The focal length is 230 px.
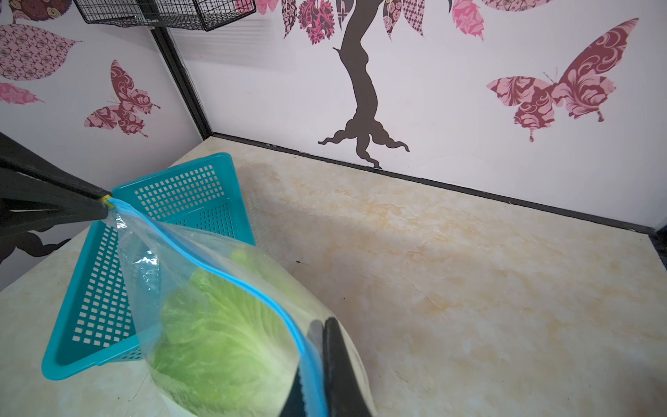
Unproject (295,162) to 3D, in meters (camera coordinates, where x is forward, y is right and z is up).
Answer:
(0.669, -0.083, 0.093)

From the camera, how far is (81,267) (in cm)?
35.7

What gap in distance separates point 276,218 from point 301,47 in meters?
0.38

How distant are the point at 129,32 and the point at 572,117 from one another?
1.01 metres

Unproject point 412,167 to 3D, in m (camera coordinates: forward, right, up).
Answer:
(0.602, 0.229, 0.073)

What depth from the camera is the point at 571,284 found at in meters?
0.37

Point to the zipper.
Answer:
(223, 275)

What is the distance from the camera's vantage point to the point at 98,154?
613 mm

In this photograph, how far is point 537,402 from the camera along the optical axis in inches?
11.22

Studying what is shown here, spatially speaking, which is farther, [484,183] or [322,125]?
[322,125]

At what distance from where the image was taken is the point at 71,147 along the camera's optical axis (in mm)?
567

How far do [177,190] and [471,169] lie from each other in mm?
680

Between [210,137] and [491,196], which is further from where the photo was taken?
[210,137]

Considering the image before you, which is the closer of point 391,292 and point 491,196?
point 391,292

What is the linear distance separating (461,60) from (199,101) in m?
0.77

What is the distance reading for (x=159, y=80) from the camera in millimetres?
701

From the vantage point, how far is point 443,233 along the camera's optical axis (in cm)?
46.2

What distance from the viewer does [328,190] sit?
1.894 ft
